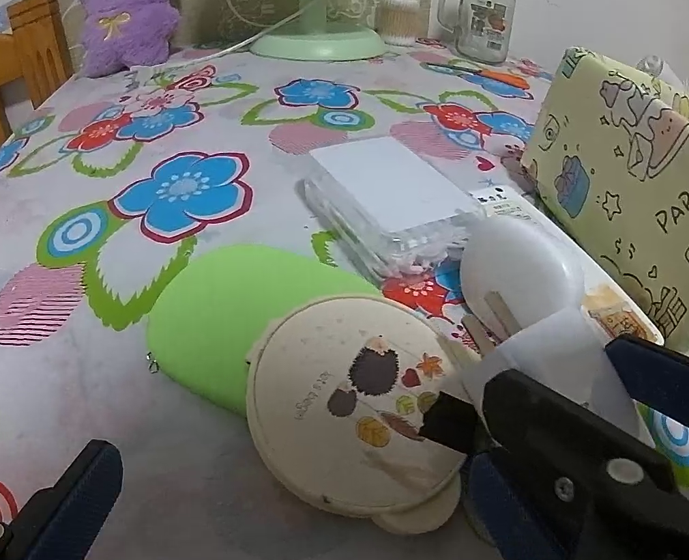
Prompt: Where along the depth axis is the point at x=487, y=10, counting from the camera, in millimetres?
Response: 455 millimeters

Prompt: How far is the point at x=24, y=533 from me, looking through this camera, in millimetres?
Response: 52 millimeters

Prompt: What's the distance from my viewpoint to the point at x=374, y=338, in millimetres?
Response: 136 millimeters

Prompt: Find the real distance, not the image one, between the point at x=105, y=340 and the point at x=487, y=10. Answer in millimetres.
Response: 573 millimeters

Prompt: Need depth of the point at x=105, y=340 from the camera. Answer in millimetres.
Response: 149 millimeters

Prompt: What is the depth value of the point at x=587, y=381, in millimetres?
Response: 105 millimeters

